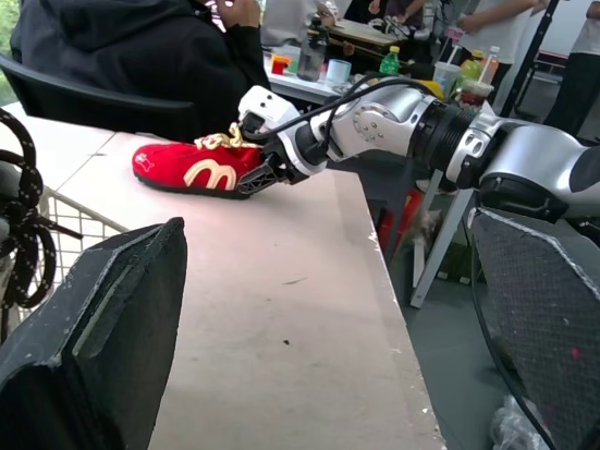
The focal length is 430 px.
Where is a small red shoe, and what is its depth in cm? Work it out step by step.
Position in the image: (208, 166)
Edge pixels: (146, 184), (259, 156)
Size in pixels = sqrt((259 - 146)^2 + (184 - 156)^2) = 116 px
Physical size ≈ 13.8 cm
Depth = focal length * physical size / size in pixels = 430 * 13.8 / 116 = 51.2 cm
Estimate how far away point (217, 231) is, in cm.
47.0
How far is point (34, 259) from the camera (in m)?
0.171
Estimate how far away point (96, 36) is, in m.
0.755
